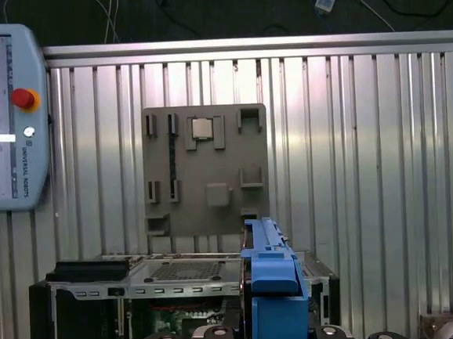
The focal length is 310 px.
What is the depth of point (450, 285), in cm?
53.9
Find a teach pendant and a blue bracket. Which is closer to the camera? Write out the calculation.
Teach pendant: pixel (19, 117), depth ≈ 49.3 cm
Blue bracket: pixel (273, 293), depth ≈ 12.0 cm
Compare the depths: 12.0 < 49.3
Closer to the camera: blue bracket
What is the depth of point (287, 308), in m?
0.118
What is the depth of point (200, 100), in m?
0.532
